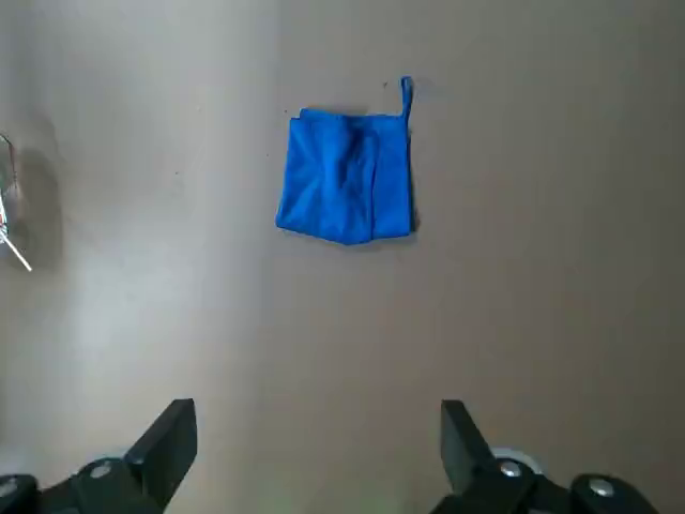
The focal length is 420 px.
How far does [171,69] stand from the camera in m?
0.49

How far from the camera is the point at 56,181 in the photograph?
51.4cm

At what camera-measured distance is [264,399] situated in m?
0.57

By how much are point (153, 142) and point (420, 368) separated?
448 millimetres

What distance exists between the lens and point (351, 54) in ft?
1.59

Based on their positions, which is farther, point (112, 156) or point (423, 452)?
point (423, 452)

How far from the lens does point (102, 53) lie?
1.590ft

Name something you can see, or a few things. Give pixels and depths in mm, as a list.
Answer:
- dishcloth (345, 175): 492 mm

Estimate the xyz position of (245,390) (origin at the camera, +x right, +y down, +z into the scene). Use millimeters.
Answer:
(-135, 180, 567)

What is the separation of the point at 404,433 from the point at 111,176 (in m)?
0.51

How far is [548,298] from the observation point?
0.54m

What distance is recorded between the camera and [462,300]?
1.775 ft

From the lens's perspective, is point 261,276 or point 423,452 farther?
point 423,452

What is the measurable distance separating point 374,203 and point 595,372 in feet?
1.25

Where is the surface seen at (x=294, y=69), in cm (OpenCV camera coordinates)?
(-5.8, -22.4, 48.7)

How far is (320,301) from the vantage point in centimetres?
54.2

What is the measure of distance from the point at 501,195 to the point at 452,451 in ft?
1.46

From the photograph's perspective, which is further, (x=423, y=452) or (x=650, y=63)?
(x=423, y=452)
